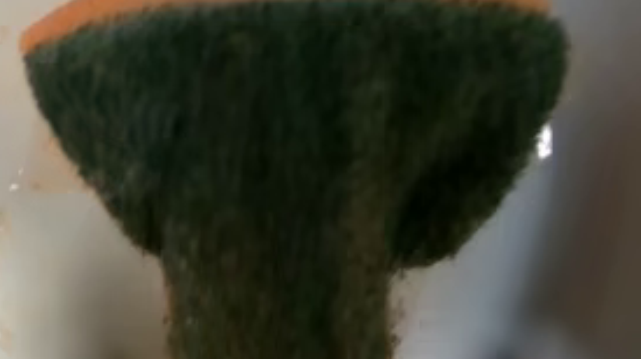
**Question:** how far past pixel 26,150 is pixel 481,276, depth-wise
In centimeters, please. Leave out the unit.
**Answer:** 2.6

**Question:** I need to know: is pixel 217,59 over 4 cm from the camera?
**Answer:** yes

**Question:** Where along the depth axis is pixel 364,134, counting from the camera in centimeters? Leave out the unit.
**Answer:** 7.1

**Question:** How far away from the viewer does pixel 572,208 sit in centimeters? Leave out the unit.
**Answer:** 12.0

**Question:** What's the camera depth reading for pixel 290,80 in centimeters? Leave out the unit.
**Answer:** 6.7

